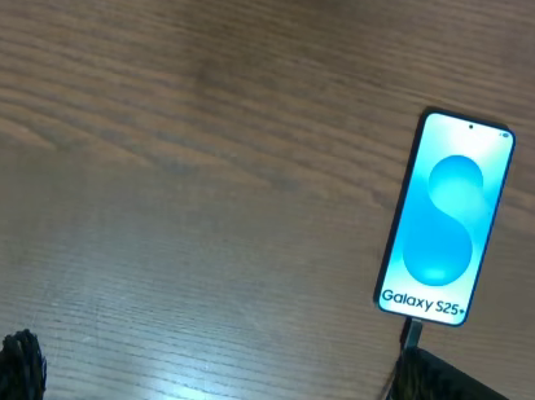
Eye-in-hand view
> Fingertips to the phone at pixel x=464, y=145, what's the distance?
11.9 inches
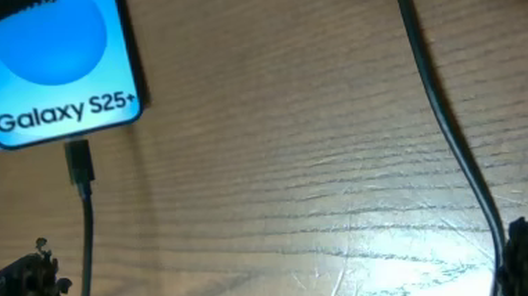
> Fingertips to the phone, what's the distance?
7.4 inches
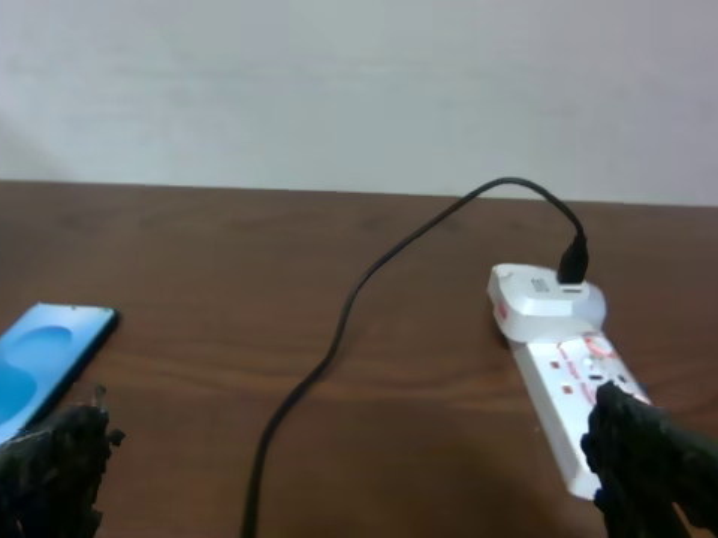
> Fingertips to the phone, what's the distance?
12.1 inches
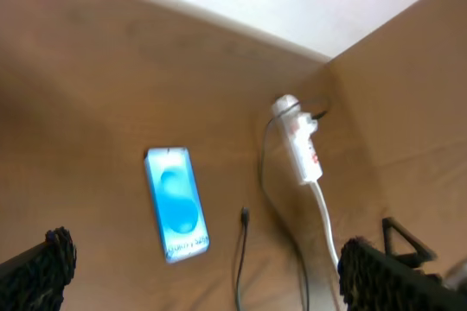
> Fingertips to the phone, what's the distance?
12.5 inches
